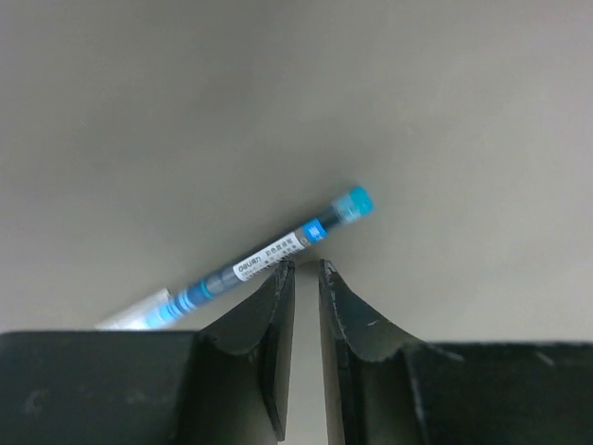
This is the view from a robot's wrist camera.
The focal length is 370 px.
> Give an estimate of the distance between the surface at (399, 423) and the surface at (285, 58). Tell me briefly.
About 114 mm, straight-line.
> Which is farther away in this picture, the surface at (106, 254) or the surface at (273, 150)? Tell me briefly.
That would be the surface at (106, 254).
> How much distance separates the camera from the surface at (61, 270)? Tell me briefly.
Around 167 mm.
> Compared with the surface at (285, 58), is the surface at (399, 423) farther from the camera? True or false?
false
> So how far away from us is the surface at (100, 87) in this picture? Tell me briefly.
132 mm, roughly.
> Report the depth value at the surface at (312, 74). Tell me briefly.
It's about 121 mm away.
